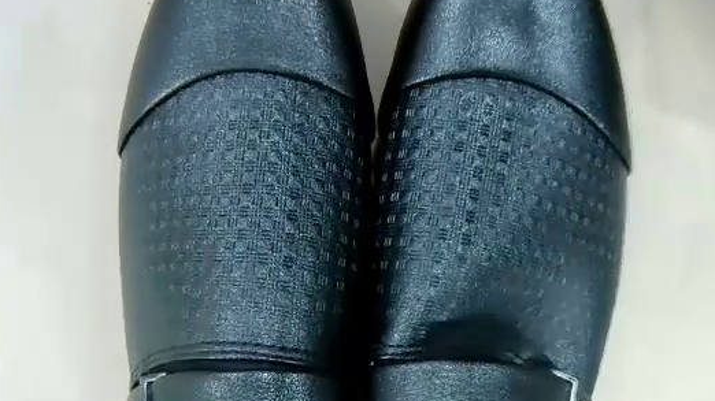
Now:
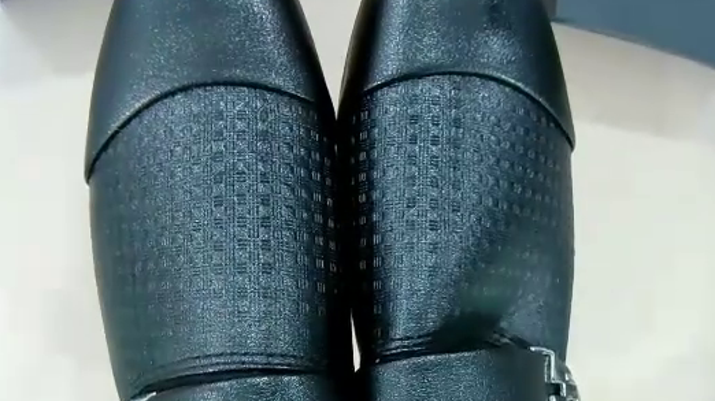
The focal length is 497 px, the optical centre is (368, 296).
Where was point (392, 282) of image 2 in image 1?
moved
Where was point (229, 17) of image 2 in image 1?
moved
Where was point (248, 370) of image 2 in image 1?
moved
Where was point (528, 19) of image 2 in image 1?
moved
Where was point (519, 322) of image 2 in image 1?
moved
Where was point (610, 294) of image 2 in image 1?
[689, 393]
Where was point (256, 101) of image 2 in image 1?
moved
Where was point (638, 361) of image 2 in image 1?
out of view
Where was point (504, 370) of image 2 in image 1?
moved
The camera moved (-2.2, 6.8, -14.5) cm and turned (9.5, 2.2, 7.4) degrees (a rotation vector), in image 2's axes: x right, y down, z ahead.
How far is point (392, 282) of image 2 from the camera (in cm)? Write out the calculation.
Same point in image 1: it moved, so can't triangulate
Estimated depth ~ 12.1 cm
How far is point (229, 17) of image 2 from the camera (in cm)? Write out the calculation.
Same point in image 1: it moved, so can't triangulate
Estimated depth ~ 11.4 cm
